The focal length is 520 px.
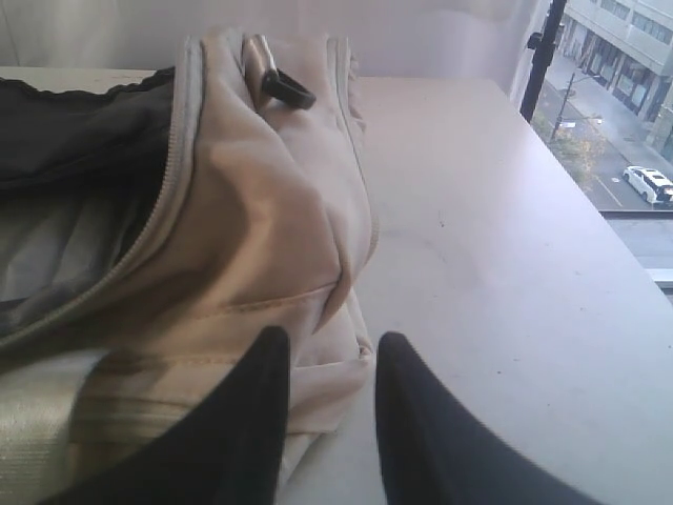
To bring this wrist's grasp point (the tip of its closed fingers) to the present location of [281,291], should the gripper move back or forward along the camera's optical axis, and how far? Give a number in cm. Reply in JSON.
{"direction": "forward", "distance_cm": 5.9}

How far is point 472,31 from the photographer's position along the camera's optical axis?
66.1 cm

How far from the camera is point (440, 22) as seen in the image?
654 millimetres

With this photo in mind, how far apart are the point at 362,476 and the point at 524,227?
23.6 centimetres

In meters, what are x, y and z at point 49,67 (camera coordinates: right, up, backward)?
(-0.341, 0.192, -0.624)

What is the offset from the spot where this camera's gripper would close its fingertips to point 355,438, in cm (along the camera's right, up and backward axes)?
(0.9, -6.0, -10.8)

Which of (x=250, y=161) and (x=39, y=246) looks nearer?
(x=250, y=161)

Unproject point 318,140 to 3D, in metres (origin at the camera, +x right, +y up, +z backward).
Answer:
(-0.007, 0.036, -0.209)

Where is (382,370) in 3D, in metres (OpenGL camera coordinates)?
(0.010, -0.029, -0.107)

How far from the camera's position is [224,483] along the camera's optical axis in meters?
0.062

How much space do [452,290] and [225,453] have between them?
27.4 cm

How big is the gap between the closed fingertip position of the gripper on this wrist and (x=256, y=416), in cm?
4.2

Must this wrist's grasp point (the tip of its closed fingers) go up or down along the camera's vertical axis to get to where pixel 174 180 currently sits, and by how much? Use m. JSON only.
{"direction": "up", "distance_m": 0.048}

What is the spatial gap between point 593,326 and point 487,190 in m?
0.157

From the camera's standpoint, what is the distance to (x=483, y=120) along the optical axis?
21.53 inches

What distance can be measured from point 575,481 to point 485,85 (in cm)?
50.5

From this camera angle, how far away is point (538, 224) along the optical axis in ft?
1.272

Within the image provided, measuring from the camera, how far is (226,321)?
18.4 cm

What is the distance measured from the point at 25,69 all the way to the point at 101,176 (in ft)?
1.328

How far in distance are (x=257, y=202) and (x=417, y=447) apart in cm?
11.5

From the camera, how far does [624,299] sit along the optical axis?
31.9 centimetres

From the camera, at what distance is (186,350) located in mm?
190

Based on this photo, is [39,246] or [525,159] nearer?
[39,246]

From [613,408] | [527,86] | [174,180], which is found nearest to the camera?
[174,180]

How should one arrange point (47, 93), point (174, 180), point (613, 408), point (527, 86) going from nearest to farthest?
point (174, 180), point (613, 408), point (47, 93), point (527, 86)

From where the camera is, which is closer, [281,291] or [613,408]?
[281,291]

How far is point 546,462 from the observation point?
0.229 m
